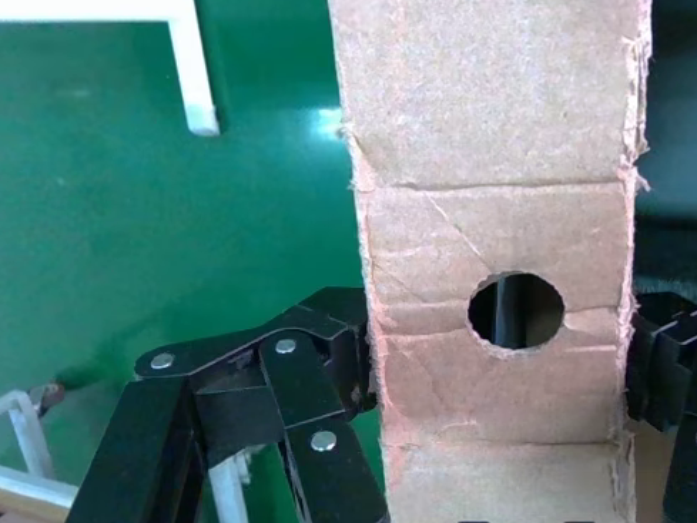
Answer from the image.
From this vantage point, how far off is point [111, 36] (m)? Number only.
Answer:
1.313
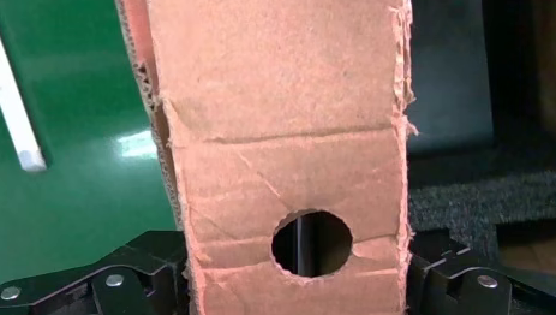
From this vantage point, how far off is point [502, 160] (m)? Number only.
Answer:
0.463
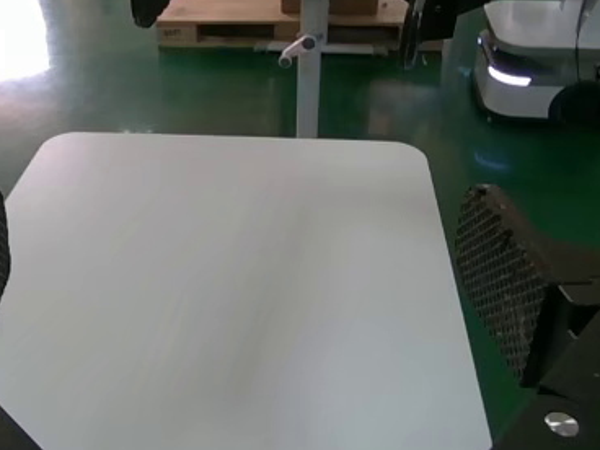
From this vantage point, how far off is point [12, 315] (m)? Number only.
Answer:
0.681
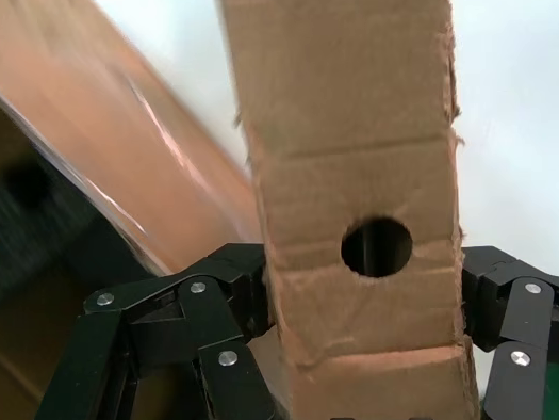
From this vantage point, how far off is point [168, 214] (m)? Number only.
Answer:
0.323
